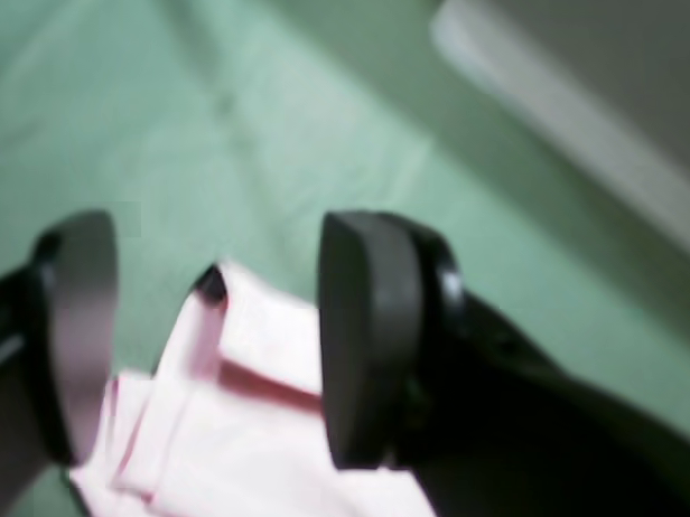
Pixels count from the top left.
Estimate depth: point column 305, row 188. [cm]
Roughly 38.0 cm
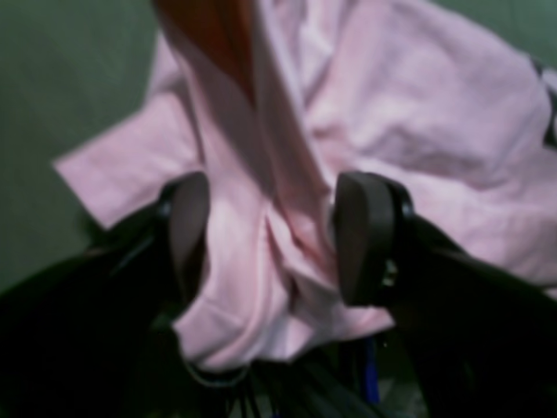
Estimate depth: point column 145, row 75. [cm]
Roughly 14.5 cm
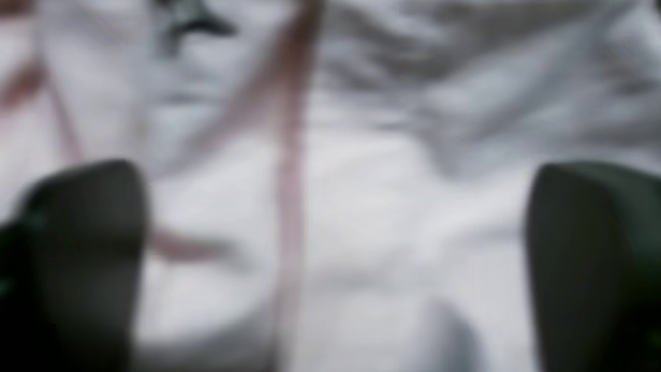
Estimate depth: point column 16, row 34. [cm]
Roughly 16.6 cm
